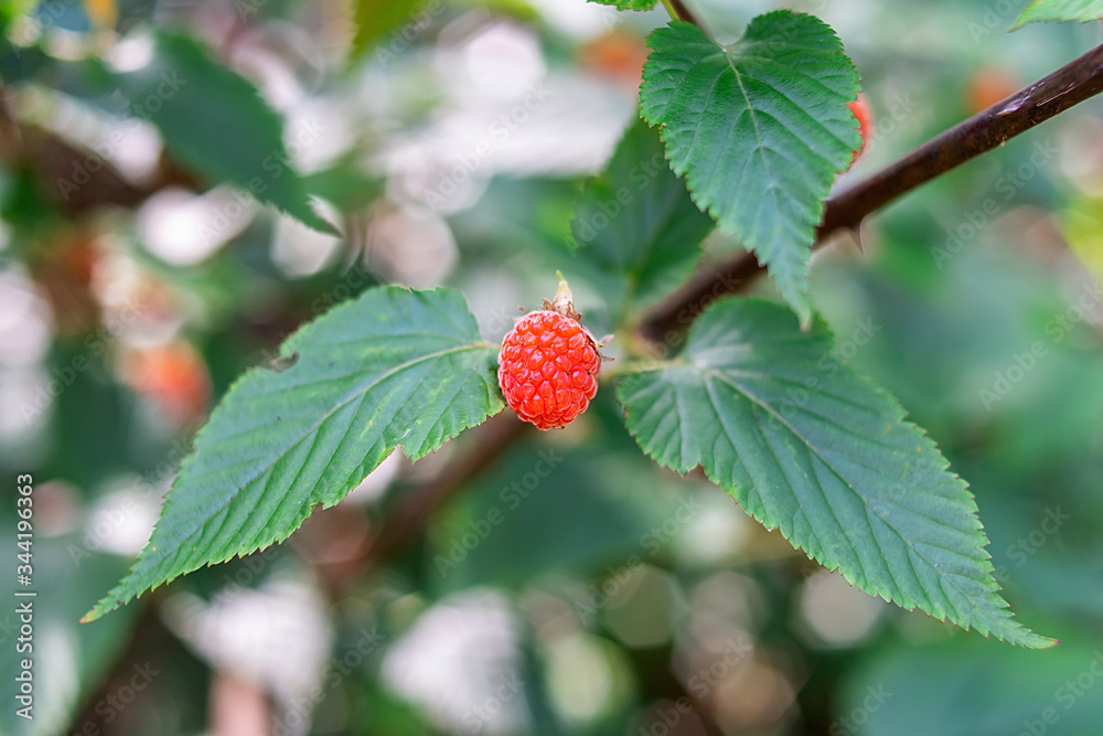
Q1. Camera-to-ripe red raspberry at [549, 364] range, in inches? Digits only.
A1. 5.7

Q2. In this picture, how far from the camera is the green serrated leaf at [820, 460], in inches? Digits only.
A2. 5.7

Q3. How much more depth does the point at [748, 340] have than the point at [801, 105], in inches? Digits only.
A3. 0.9

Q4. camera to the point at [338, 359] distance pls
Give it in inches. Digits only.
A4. 5.9

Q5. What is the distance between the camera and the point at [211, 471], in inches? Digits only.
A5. 5.6

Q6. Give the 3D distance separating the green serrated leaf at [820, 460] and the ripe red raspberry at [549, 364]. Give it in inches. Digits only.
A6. 1.5

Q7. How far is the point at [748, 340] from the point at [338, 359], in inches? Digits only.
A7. 2.3

